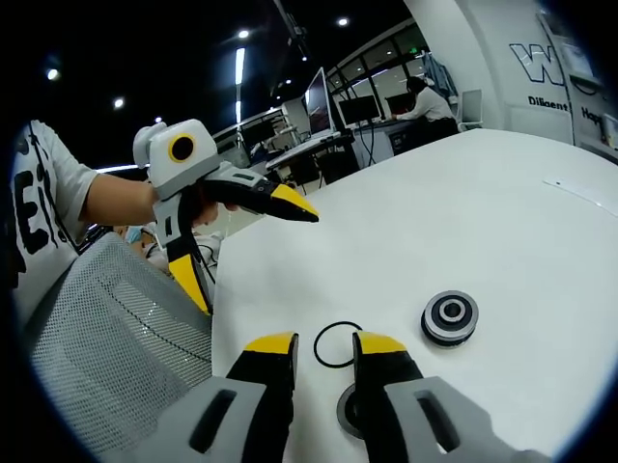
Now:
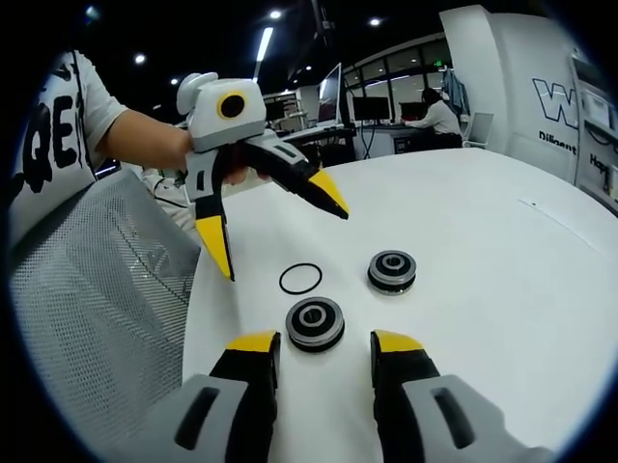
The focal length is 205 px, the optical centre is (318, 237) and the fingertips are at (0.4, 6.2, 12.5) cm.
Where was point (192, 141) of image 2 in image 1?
[156, 191]
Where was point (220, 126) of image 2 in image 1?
[176, 170]
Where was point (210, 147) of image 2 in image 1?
[173, 192]
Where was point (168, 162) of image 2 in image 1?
[143, 217]
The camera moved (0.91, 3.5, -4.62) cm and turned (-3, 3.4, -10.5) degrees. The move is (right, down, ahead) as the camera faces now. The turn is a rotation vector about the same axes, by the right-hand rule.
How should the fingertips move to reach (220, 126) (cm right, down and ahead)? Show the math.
In image 1: (176, 170)
Lens distortion: too large to triangulate
Estimated depth ≈ 15.1 cm
Right of the camera ≈ -8.9 cm
Down from the camera ≈ -10.1 cm
Offset = (right, down, depth) − fingertips = (-8.9, -10.1, 15.1) − (0.4, 6.2, 12.5) = (-9.3, -16.3, 2.6) cm
Between the fingers? no
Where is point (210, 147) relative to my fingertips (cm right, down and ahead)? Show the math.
In image 1: (173, 192)
Lens distortion: too large to triangulate
Estimated depth ≈ 16.1 cm
Right of the camera ≈ -10.1 cm
Down from the camera ≈ -8.6 cm
Offset = (right, down, depth) − fingertips = (-10.1, -8.6, 16.1) − (0.4, 6.2, 12.5) = (-10.5, -14.8, 3.6) cm
Between the fingers? no
